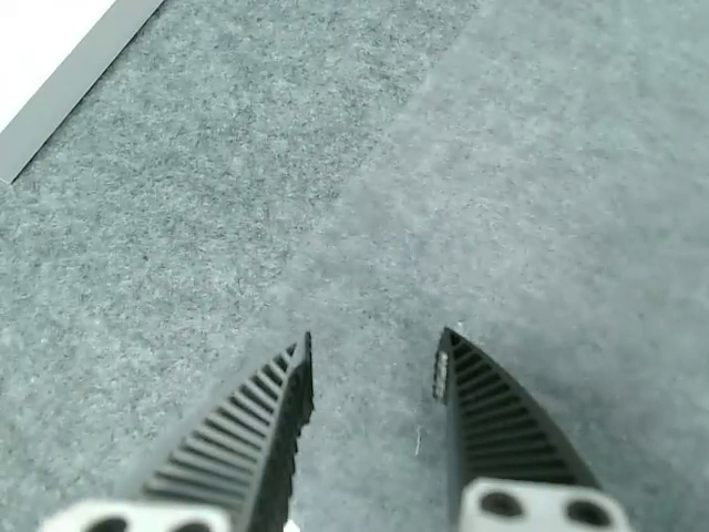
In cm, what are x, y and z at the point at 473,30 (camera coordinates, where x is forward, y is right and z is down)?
(24.1, 5.8, -11.3)

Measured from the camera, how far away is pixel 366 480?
7.08 inches

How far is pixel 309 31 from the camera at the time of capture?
0.249m

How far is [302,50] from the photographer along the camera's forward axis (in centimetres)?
24.5

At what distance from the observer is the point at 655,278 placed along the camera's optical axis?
0.195m

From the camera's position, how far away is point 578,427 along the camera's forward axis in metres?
0.180

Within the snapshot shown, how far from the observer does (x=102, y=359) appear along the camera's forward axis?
0.203m

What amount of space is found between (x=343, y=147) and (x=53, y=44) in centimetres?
14.7

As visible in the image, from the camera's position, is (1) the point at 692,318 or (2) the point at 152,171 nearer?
(1) the point at 692,318

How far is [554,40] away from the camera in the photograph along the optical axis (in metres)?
0.235

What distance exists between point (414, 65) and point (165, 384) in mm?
179

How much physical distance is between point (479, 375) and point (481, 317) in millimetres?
86

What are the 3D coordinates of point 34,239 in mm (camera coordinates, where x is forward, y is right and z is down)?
(223, -141, -12)

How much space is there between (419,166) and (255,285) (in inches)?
3.43

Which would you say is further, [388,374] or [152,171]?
[152,171]

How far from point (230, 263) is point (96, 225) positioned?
65 mm

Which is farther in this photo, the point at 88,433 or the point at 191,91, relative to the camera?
the point at 191,91

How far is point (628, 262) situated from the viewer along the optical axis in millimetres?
198

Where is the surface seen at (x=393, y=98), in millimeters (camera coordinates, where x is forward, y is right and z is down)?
(232, 19, -78)

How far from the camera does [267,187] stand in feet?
0.730

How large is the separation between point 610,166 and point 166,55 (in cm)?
21.5
